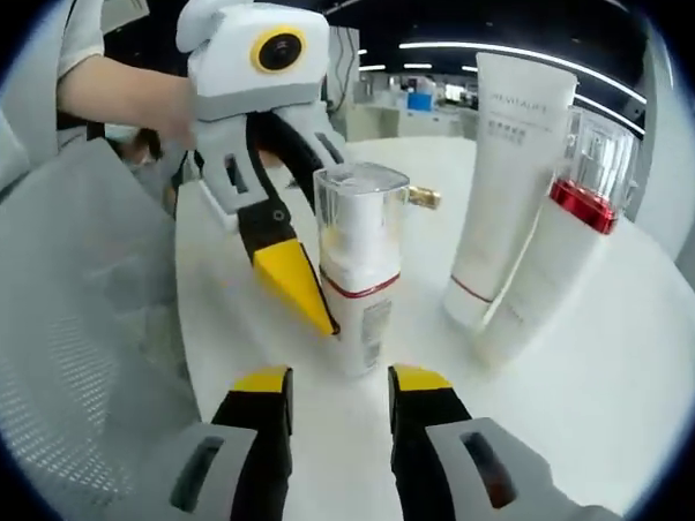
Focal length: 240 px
How much further from the lens than the spot at <276, 68> is the spot at <434, 75> (cm)? Digits only.
=> 375.1
How much further from the lens than the spot at <365, 211> is the spot at <294, 270> (cm)? Digits only.
=> 3.0
How much further from the lens than the spot at <229, 206> is the spot at <213, 294> (cm)? Digits only.
=> 10.0
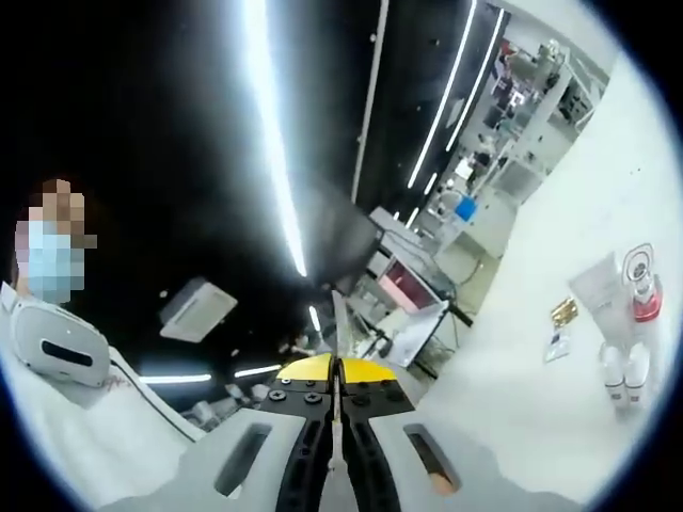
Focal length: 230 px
How much further from the lens than the spot at <498, 356> is the spot at <219, 299> (cm)? Digits only.
=> 220.5
How much further from the lens than the spot at <345, 270> is the spot at <203, 202> (cm)? Digits only.
=> 94.0
How much further from the lens than the spot at <221, 98> is the spot at <422, 147> (cm)? Digits only.
=> 305.6
